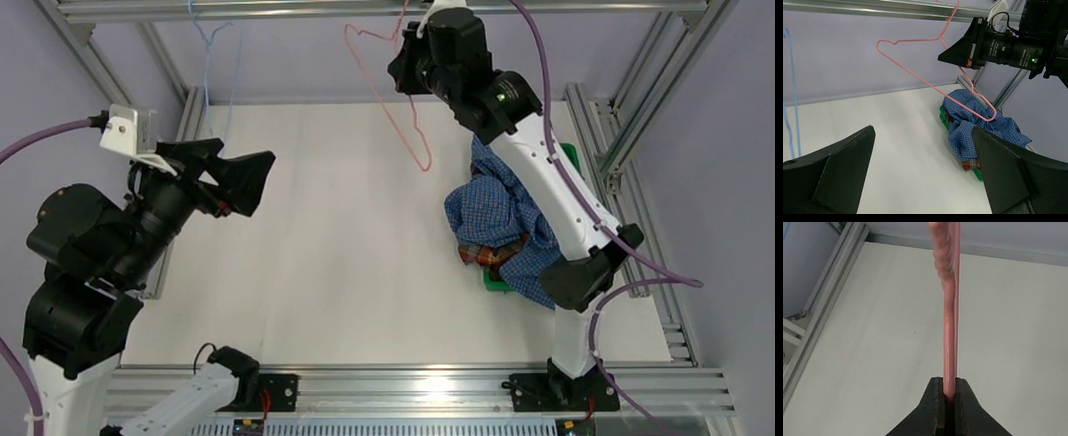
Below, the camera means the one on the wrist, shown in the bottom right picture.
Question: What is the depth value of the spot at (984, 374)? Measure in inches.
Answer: Around 22.3 inches.

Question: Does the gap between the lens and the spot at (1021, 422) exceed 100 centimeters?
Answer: No.

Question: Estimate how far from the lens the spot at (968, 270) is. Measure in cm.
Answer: Around 66.6 centimeters.

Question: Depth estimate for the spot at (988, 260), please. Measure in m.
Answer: About 0.657 meters from the camera.

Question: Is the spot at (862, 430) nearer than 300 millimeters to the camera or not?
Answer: No.

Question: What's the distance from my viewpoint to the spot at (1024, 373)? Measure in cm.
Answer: Looks like 53.8 centimeters.

